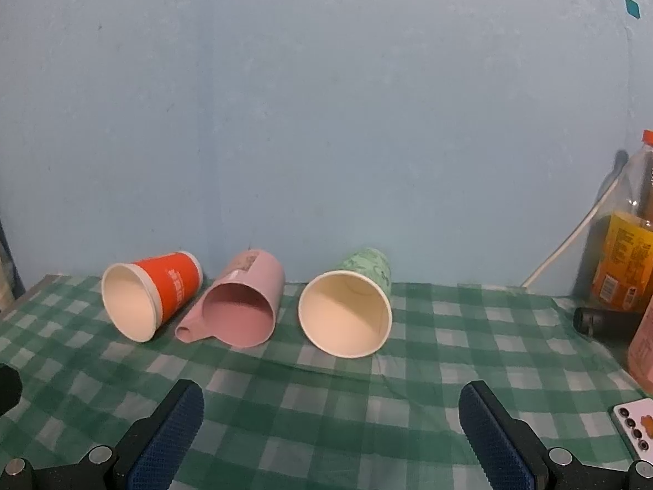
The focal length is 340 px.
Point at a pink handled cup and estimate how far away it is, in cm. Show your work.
Pixel: (238, 308)
Opposite edges: (211, 285), (271, 333)
Span in the image = sqrt((271 - 211)^2 + (333 - 285)^2) = 77 px
Real span: about 7.6 cm
Depth = focal length * real span / span in the image = 340 * 7.6 / 77 = 33.6 cm
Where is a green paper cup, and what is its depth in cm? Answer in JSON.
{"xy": [349, 308], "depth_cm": 36.7}
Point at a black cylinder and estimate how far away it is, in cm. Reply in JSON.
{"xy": [606, 322], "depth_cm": 32.6}
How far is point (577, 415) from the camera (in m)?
0.242
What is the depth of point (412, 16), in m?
0.280
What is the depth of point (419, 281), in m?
0.444
